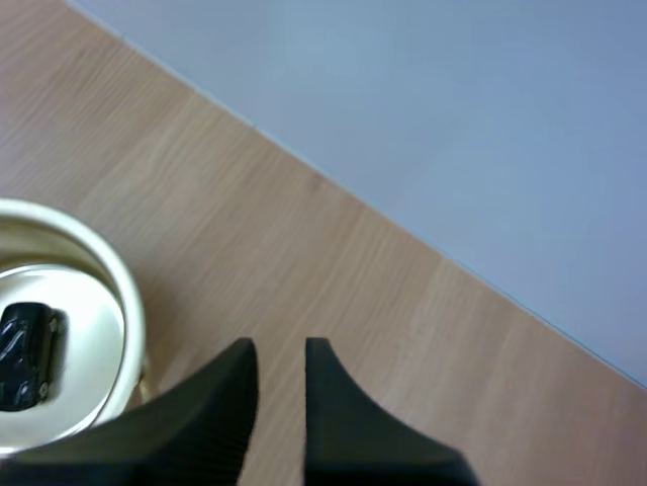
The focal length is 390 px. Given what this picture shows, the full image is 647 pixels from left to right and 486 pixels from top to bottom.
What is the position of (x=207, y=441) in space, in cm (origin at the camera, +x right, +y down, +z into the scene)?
(-2.2, 3.6, 7.1)

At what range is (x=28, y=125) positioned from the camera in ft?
1.008

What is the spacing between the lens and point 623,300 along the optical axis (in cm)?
27.6

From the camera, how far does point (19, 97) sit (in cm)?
31.2

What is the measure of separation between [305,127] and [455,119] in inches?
4.93

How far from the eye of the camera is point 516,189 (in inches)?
9.69

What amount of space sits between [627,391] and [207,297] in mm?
380

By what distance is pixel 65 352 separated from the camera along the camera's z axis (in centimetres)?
26.2

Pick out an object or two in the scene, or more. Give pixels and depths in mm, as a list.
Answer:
- car [24, 354]: 241 mm

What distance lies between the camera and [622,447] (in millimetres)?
337

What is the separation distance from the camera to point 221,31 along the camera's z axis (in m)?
0.271

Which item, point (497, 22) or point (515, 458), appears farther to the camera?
point (515, 458)

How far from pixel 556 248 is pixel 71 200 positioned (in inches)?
14.09

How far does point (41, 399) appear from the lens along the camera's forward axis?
250mm

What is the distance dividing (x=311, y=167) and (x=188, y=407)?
0.969ft

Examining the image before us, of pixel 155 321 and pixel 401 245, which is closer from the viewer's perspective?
pixel 155 321

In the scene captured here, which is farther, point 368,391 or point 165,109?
point 165,109

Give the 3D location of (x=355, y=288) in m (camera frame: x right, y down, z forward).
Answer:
(0.024, 0.034, 0.326)
